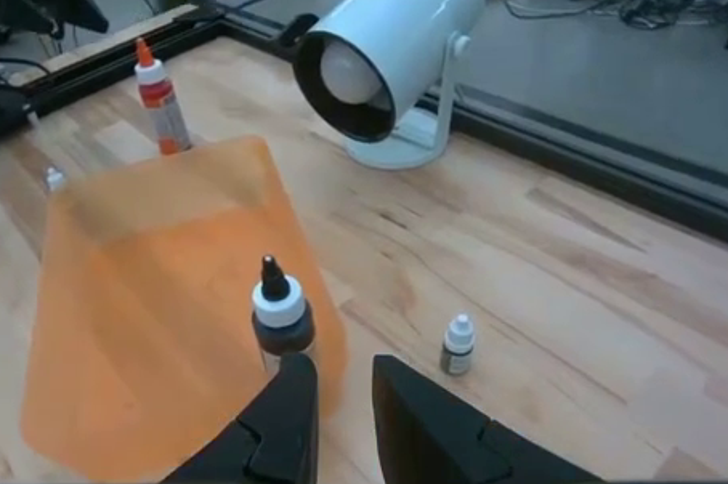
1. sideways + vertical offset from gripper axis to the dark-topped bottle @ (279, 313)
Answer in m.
0.020 meters left; 0.055 meters down
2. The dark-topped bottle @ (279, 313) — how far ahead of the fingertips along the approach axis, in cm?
16.0 centimeters
